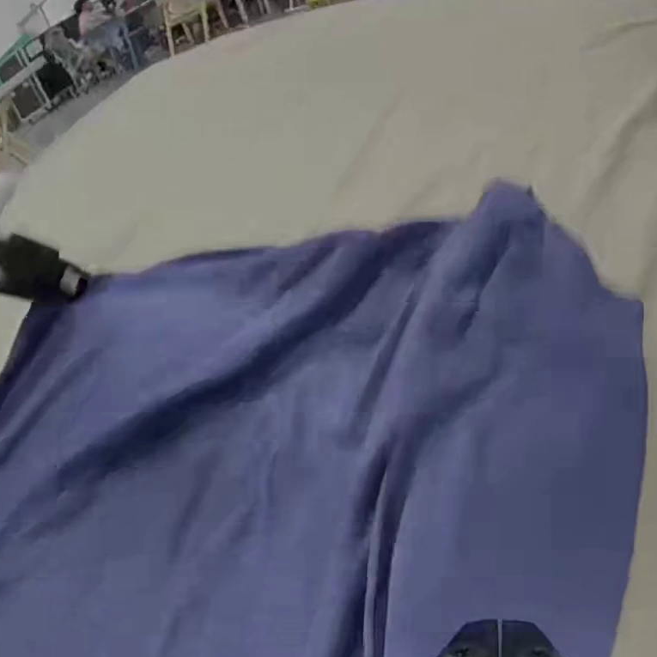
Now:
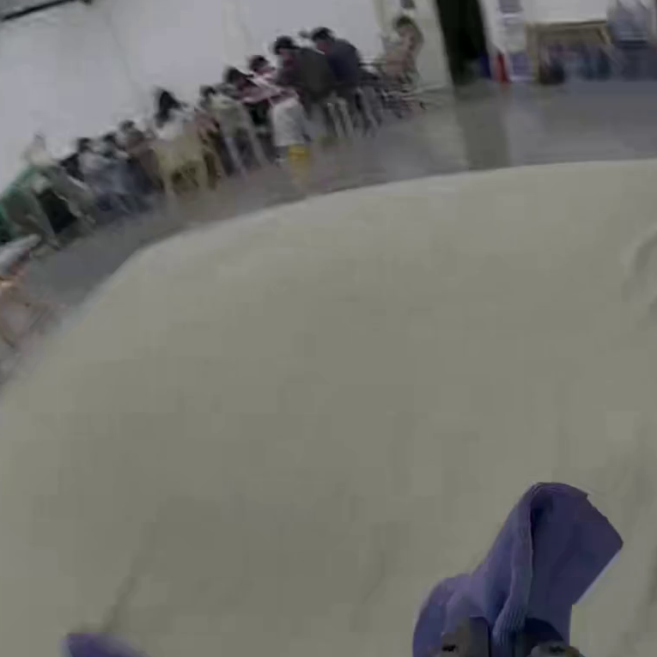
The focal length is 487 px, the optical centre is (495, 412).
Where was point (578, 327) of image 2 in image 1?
[549, 67]
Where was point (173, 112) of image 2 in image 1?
out of view
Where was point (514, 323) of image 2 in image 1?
[490, 64]
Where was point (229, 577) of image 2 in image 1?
[194, 231]
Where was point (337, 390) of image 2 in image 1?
[319, 109]
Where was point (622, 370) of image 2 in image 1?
[583, 89]
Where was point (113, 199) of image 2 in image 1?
[112, 56]
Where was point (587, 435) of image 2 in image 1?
[540, 120]
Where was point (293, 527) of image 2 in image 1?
[260, 189]
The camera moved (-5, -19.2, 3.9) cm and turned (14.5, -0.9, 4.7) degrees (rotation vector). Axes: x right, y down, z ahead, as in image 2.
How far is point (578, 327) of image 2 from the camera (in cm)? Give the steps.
Same point in image 1: (549, 67)
Lens distortion: too large to triangulate
Depth by eye ≈ 55.1 cm
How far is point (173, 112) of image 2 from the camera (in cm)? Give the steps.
Same point in image 1: out of view, so can't triangulate
Depth by eye ≈ 370.6 cm
